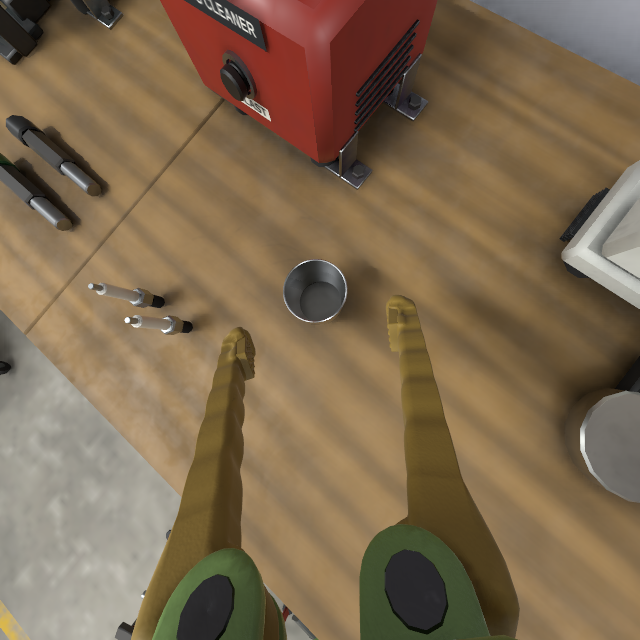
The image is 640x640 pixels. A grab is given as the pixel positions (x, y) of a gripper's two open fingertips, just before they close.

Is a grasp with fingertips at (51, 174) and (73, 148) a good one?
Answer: Yes

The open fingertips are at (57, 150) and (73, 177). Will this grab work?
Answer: No

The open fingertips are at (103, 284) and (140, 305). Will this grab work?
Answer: Yes

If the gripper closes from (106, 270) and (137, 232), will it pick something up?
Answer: No

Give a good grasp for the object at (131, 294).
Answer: [[107, 302], [138, 287]]

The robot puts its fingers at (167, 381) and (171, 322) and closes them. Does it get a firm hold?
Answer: No

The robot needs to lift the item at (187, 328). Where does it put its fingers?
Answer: [[153, 352], [160, 295]]

